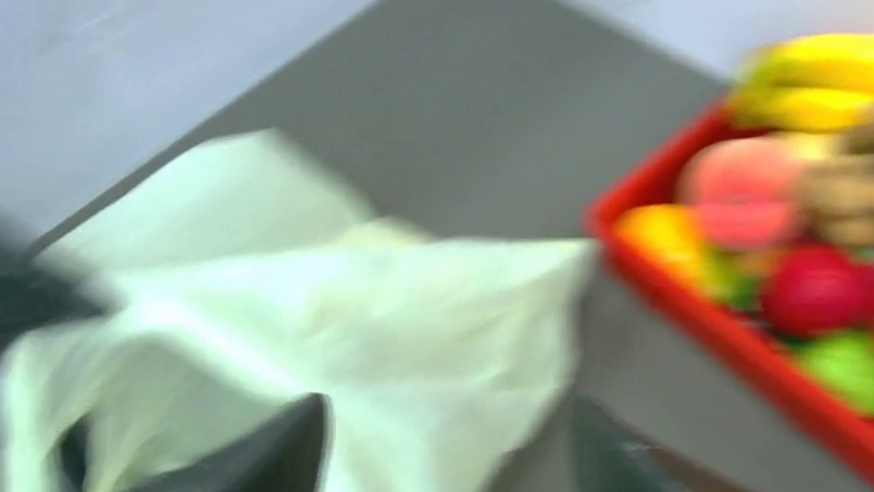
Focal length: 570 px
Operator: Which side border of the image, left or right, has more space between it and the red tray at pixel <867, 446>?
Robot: left
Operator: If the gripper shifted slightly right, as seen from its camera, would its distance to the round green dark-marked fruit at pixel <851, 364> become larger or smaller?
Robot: smaller
